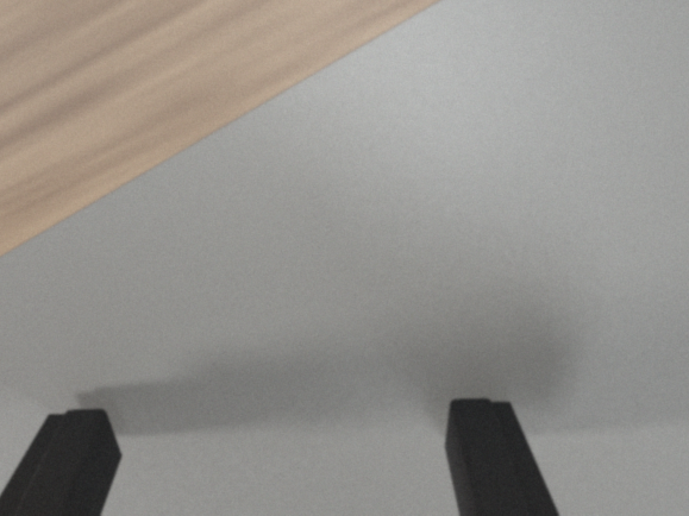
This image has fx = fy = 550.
Work out how far left or right the surface at (167, 513) is from the claw.
A: 29 millimetres right
B: 29 millimetres left
B
In this wrist-cam shot, should you move up or down to point straight at the surface at (167, 513)?
A: up
B: down
B
